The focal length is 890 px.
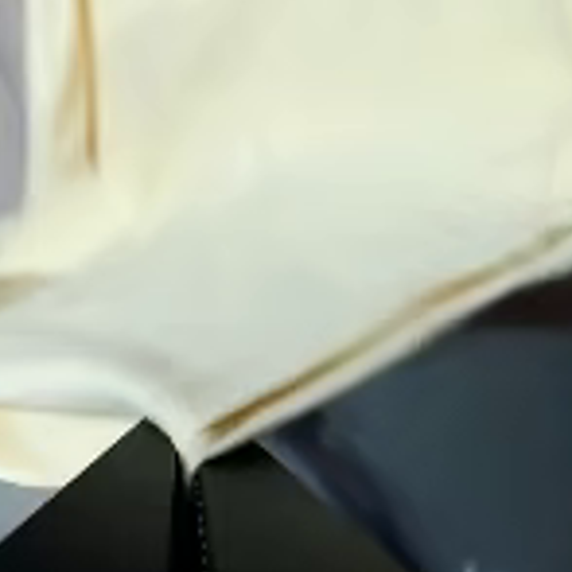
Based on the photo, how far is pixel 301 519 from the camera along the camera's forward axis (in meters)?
0.139

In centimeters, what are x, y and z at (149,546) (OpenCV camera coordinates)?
(-2.0, 3.8, 12.8)

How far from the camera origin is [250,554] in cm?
12.9

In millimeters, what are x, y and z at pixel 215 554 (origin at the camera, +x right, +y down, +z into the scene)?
(-10, 40, 131)

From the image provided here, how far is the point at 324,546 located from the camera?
13.1 cm

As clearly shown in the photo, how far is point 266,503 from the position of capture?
14.3cm

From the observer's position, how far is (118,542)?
0.127 metres

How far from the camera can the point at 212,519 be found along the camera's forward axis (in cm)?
14.0

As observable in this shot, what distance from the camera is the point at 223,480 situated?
0.497 feet

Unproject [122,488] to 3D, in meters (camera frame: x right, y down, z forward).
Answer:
(-0.027, 0.033, 0.144)

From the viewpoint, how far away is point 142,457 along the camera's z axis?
15.8cm

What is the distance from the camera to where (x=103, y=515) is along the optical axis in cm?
13.4
